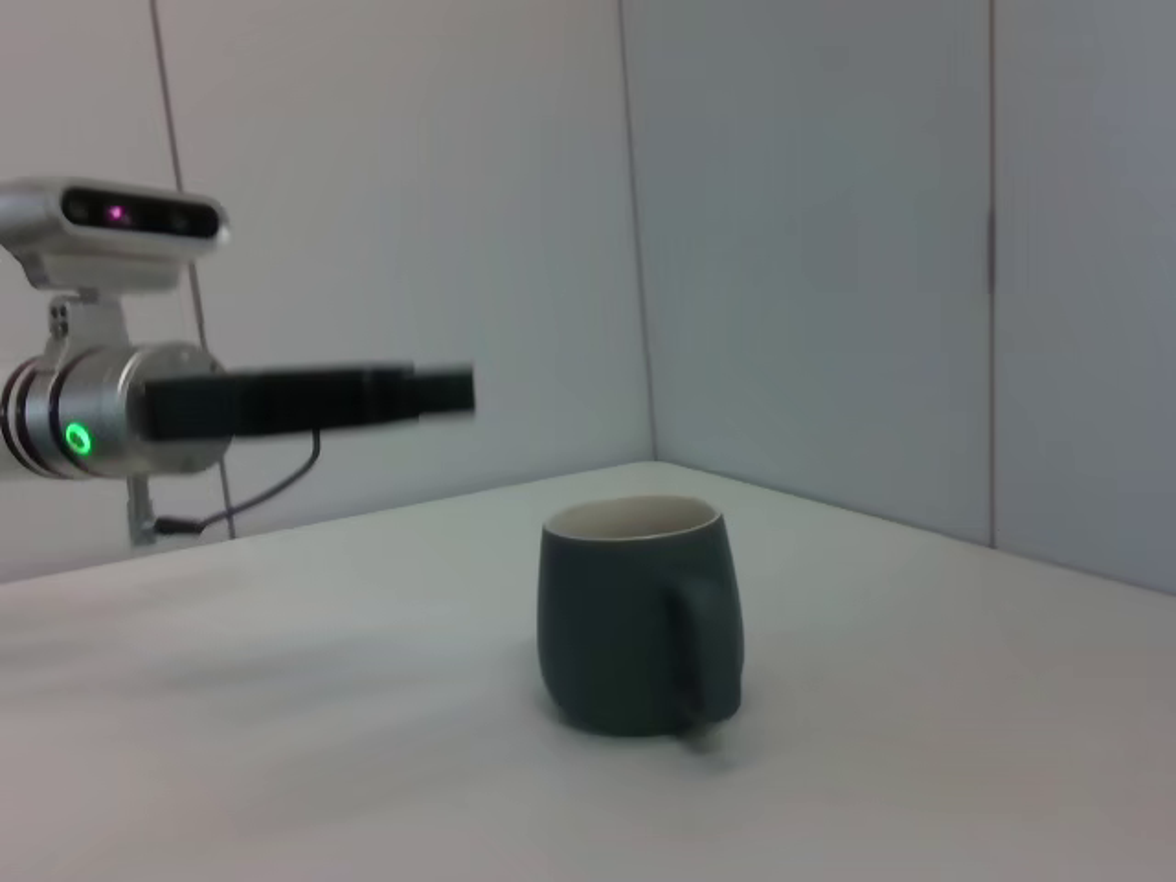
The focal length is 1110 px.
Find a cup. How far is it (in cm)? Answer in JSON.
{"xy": [638, 592], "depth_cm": 45.6}
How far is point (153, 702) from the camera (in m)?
0.543
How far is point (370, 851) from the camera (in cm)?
39.8
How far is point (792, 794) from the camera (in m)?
0.418
